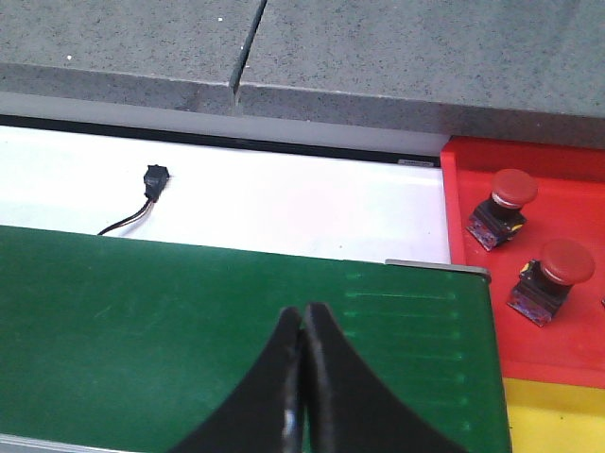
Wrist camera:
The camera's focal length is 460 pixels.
How far does the arm still need to advance before the fingertips are even with the glossy green conveyor belt?
A. 17cm
B. 33cm
C. 9cm
D. 64cm
A

In the wrist cam view, is the yellow tray at pixel (553,417) up or down from where the gripper points, and by how much?
A. 20cm down
B. 20cm up
A

How far must the end effector move forward until its tips are level with the yellow tray at pixel (553,417)?
A. 70cm
B. 36cm
C. 18cm
D. 137cm
C

Report the distance the red tray at pixel (563,351) lies ahead of the fingertips along the gripper's heading.
A. 22cm
B. 13cm
C. 37cm
D. 8cm
A

From the wrist camera view, how far is the red button at pixel (565,261) from the fingertips?
A. 30cm
B. 50cm
C. 140cm
D. 84cm
A

On which side, left or right, of the fingers is the red tray at pixel (563,351)?
A. right
B. left
A

